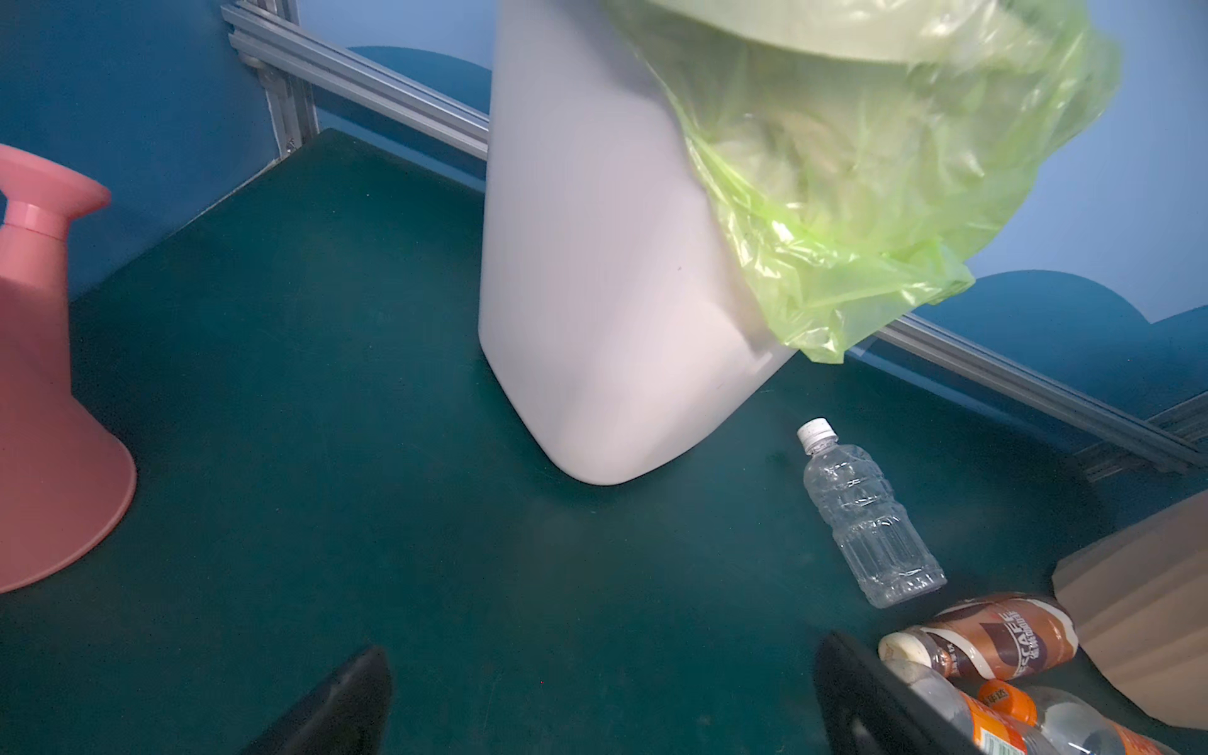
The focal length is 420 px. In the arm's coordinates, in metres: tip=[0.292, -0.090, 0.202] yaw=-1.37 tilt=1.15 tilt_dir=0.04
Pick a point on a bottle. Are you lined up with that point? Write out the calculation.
Bottle: at (891, 562)
Spot straight below the gripper: (476, 715)
Offset right in the picture ≈ 0.303 m
Offset up in the picture ≈ 0.095 m
Picture right, in the arm's axes = (cos(yaw), sin(yaw)) = (cos(-1.37), sin(-1.37)) = (0.199, -0.980)
Picture up, in the arm's axes = (-sin(yaw), cos(yaw)) = (0.980, 0.199)
Move = offset right * picture right + offset up * picture up = 0.303 * (0.199, -0.980) + 0.095 * (0.980, 0.199) = (0.153, -0.278) m
Target = tip + move = (0.292, -0.090) + (0.153, -0.278) = (0.445, -0.368) m
Distance to move = sqrt(0.153^2 + (-0.278)^2) = 0.317 m
Lined up (within 0.02 m)? 0.317 >= 0.02, so no
